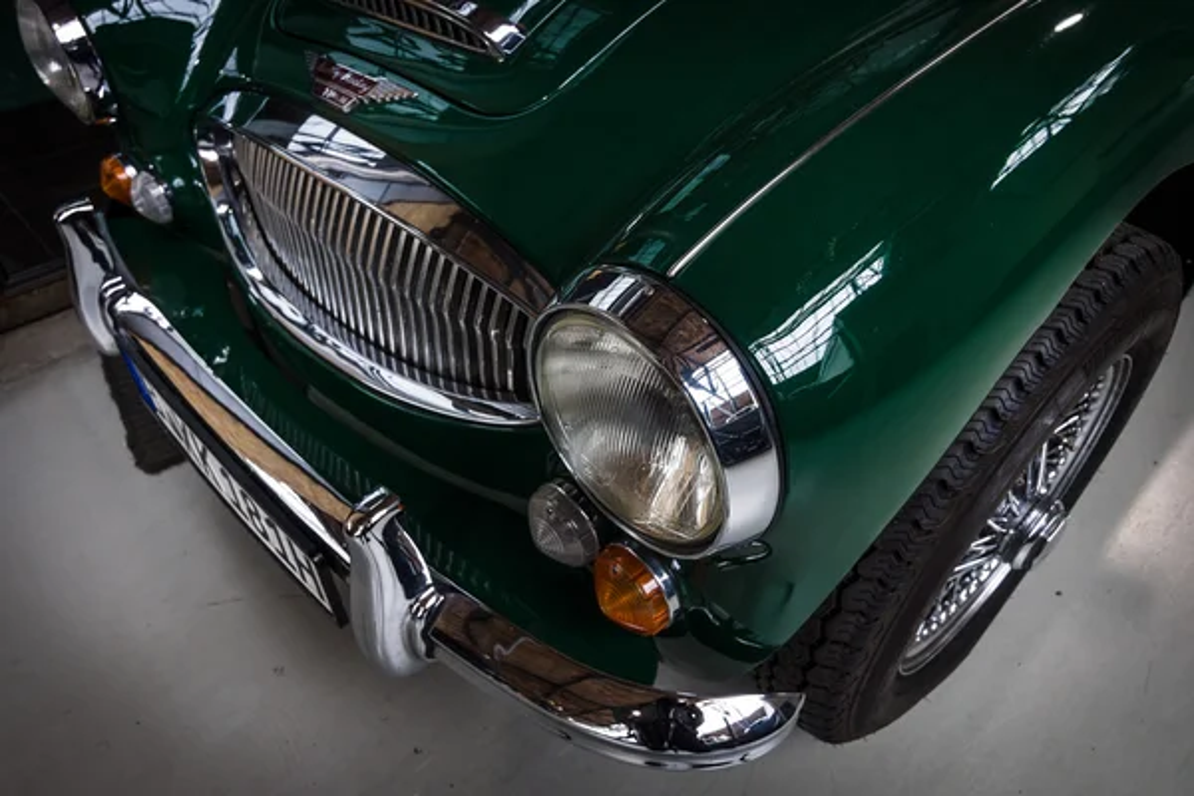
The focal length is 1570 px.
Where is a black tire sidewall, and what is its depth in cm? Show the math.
Pixel: (997, 474)
Edge pixels: (858, 733), (1161, 279)
Span in the image = sqrt((1161 - 858)**2 + (733 - 279)**2) = 546 px
True span ~ 50.4 cm
Distance = focal length * true span / span in the image = 1570 * 50.4 / 546 = 144.9 cm
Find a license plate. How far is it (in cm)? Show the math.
Pixel: (243, 502)
Edge pixels: (134, 369), (335, 615)
Span in the image = sqrt((335 - 134)**2 + (615 - 369)**2) = 318 px
True span ~ 30.1 cm
Distance = focal length * true span / span in the image = 1570 * 30.1 / 318 = 148.6 cm
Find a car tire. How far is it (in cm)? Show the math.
Pixel: (984, 500)
Edge pixels: (812, 731), (1171, 249)
Span in the image = sqrt((1171 - 812)**2 + (731 - 249)**2) = 601 px
True span ~ 54.7 cm
Distance = focal length * true span / span in the image = 1570 * 54.7 / 601 = 142.9 cm
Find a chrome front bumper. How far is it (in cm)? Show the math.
Pixel: (397, 566)
Edge pixels: (56, 219), (737, 763)
Span in the image = sqrt((737 - 56)**2 + (763 - 219)**2) = 872 px
True span ~ 73.2 cm
Distance = focal length * true span / span in the image = 1570 * 73.2 / 872 = 131.8 cm
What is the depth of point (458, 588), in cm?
133.0
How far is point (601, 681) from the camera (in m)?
1.28
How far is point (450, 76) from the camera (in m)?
1.39
